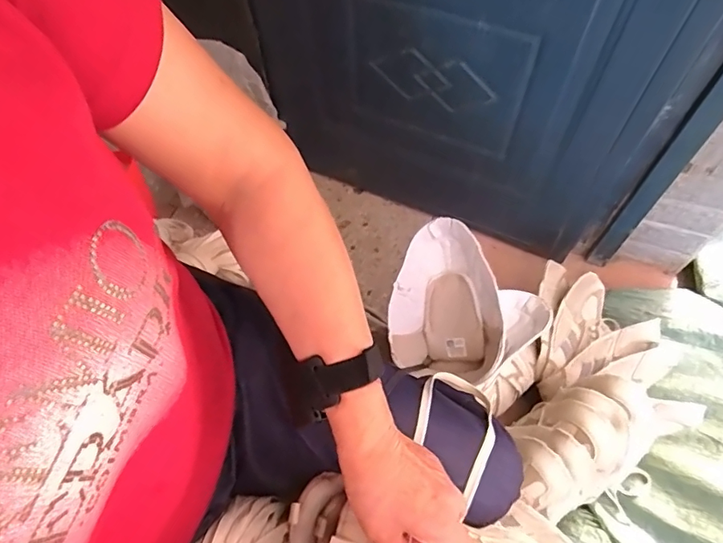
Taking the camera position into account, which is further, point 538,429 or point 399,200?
point 399,200

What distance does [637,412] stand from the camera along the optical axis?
66.3 cm

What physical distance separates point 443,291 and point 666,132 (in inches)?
15.76

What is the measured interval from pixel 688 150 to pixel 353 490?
688mm

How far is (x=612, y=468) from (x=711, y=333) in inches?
13.01

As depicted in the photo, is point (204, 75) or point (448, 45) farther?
point (448, 45)

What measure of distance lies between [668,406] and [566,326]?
0.173m

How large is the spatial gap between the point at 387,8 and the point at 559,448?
638 millimetres

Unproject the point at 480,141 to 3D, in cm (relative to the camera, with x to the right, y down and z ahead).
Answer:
(19.8, -21.6, 81.9)

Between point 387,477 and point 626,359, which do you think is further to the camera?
point 626,359

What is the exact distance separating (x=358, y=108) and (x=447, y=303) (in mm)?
432

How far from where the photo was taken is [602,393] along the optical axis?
66.5cm

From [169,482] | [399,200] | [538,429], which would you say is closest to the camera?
[169,482]

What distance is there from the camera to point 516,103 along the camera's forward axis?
0.745 metres

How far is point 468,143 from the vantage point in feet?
2.731

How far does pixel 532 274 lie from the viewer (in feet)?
3.309

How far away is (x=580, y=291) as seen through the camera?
31.19 inches

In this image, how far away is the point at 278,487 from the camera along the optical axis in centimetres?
45.3

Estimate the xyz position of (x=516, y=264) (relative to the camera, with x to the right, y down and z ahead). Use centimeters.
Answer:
(32.0, -1.4, 101.9)

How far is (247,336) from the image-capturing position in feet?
1.473

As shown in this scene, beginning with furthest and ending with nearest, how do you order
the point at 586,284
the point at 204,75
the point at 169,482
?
the point at 586,284
the point at 169,482
the point at 204,75

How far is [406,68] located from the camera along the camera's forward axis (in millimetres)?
764

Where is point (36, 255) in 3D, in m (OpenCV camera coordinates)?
(-0.111, -0.005, 0.168)
